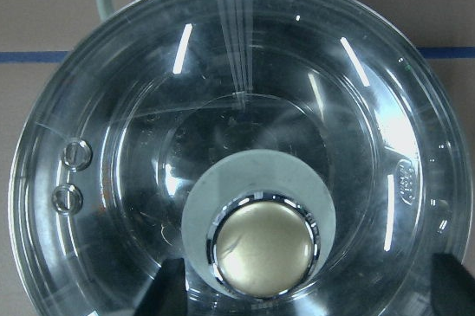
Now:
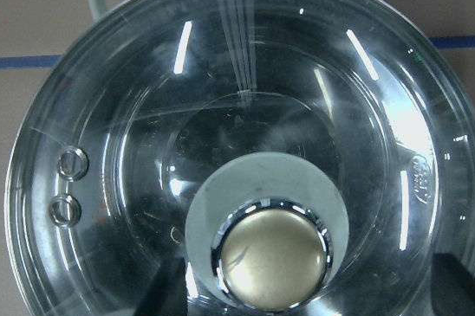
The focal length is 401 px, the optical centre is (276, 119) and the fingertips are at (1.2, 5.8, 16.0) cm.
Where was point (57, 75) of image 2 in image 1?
[64, 71]
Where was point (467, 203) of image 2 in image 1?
[449, 206]
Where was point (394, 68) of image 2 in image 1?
[384, 75]
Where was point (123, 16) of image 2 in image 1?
[128, 18]
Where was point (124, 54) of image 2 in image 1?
[127, 54]
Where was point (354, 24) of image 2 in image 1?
[348, 32]
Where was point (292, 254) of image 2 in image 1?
[282, 244]
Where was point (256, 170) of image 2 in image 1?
[250, 166]
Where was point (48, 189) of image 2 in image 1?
[51, 179]
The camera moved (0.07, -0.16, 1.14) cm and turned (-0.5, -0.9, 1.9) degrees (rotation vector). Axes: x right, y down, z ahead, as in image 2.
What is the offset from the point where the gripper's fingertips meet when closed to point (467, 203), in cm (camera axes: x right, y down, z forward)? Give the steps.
Same point in image 1: (449, 206)
Lens distortion: small
Corrected for the turn = (449, 206) rotated by (0.5, 0.9, -1.9) degrees = (459, 197)
Disparity in x = 459 − 467 = -8 px, too small to triangulate
Depth ≈ 21.5 cm
Right of the camera = (x − centre x) × depth / focal length = (467 − 276) × 21.5 / 401 = 10.2 cm
Down from the camera = (y − centre y) × depth / focal length = (203 − 119) × 21.5 / 401 = 4.5 cm
From the fingertips = (right, down, depth) − fingertips = (10.2, 4.5, 21.5) − (1.2, 5.8, 16.0) = (9.0, -1.3, 5.5) cm
If I closed now, would that point be between the fingertips? no
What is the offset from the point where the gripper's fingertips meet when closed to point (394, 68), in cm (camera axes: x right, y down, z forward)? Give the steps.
Same point in image 1: (384, 75)
Lens distortion: small
Corrected for the turn = (384, 75) rotated by (0.5, 0.9, -1.9) degrees = (389, 68)
Disparity in x = 389 − 394 = -5 px, too small to triangulate
Depth ≈ 21.2 cm
Right of the camera = (x − centre x) × depth / focal length = (394 − 276) × 21.2 / 401 = 6.2 cm
Down from the camera = (y − centre y) × depth / focal length = (68 − 119) × 21.2 / 401 = -2.7 cm
From the fingertips = (right, down, depth) − fingertips = (6.2, -2.7, 21.2) − (1.2, 5.8, 16.0) = (5.0, -8.5, 5.2) cm
If I closed now, would that point be between the fingertips? no
